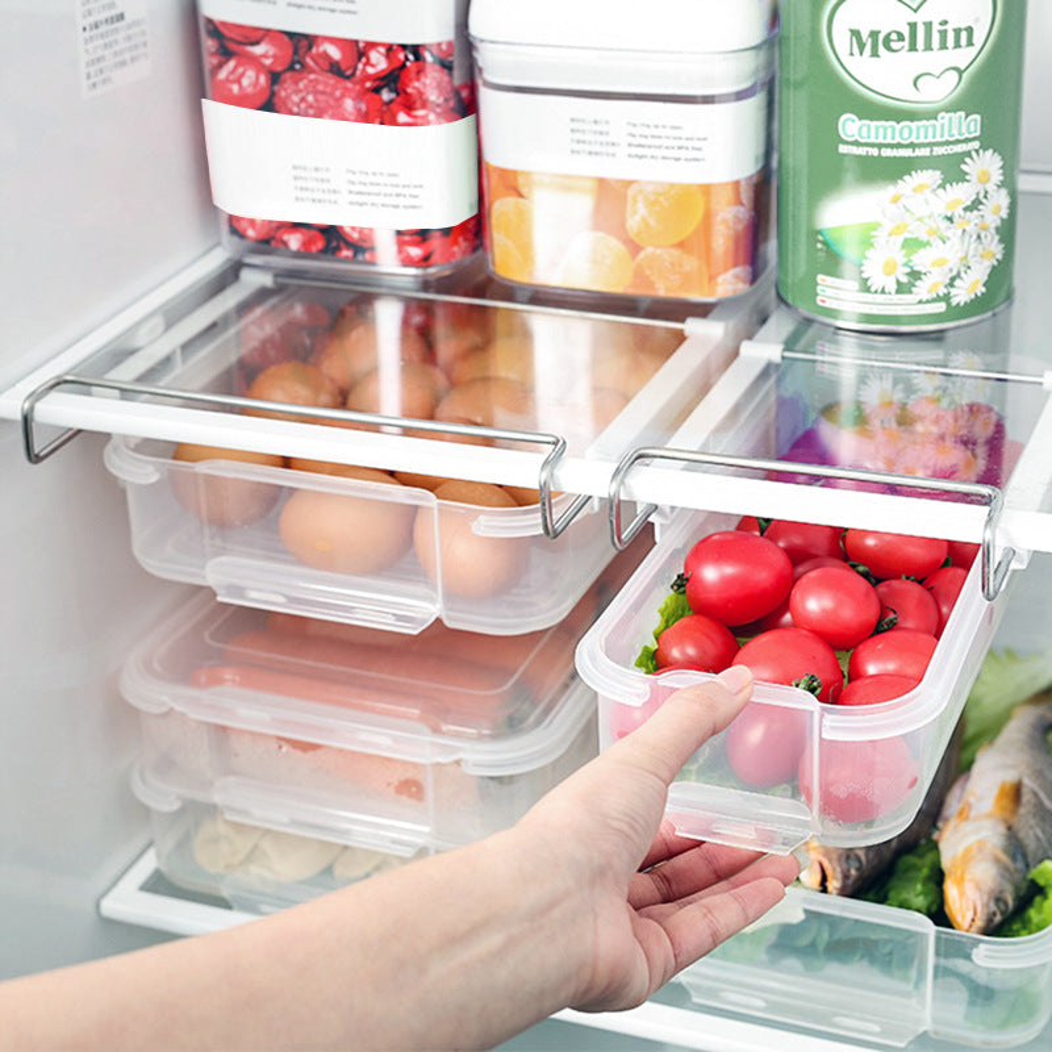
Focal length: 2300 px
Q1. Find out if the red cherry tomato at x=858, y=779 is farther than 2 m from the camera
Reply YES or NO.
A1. NO

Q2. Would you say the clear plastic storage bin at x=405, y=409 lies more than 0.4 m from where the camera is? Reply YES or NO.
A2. YES

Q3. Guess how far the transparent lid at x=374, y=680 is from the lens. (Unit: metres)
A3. about 0.958 m

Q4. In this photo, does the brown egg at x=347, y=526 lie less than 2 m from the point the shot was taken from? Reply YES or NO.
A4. YES

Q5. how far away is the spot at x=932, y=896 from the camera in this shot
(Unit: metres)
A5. about 0.896 m

